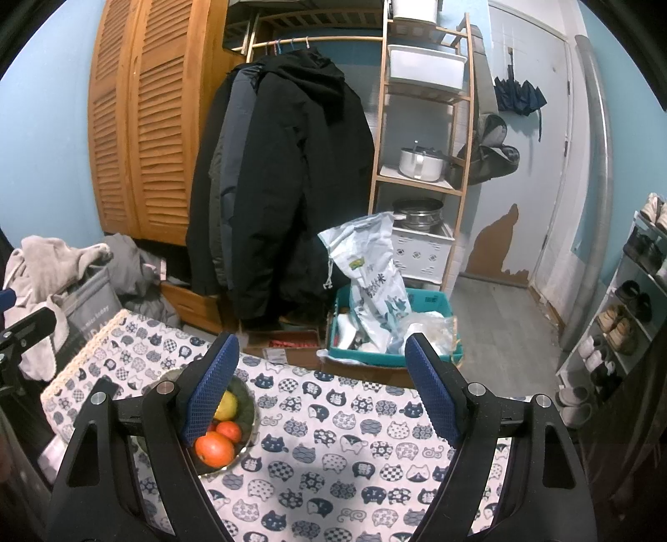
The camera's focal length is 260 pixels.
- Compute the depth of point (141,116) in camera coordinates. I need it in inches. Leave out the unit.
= 24.3
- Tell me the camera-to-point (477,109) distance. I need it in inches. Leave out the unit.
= 24.0
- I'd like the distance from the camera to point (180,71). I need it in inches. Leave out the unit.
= 20.4
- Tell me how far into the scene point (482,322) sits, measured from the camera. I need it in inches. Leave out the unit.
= 47.6
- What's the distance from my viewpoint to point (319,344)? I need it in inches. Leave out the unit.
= 33.5
